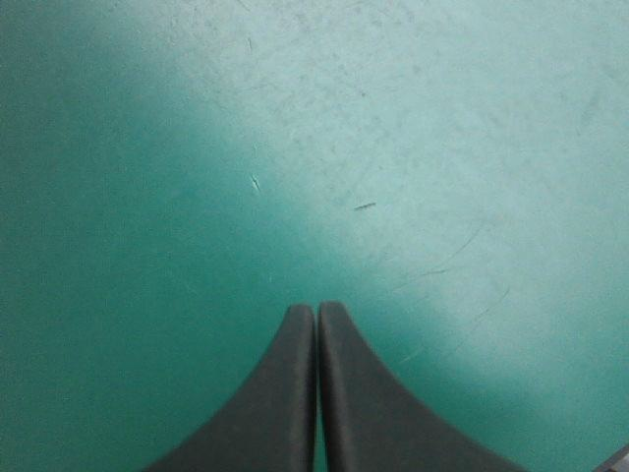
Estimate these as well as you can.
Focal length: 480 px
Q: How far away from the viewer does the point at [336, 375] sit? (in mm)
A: 84 mm
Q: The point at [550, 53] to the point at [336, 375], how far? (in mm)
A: 178 mm
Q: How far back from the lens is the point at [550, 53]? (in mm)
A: 202 mm
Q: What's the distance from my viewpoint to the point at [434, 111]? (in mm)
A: 206 mm
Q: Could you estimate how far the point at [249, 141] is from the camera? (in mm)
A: 219 mm
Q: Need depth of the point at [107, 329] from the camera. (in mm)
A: 214 mm
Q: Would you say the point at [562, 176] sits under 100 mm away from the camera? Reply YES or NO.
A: NO
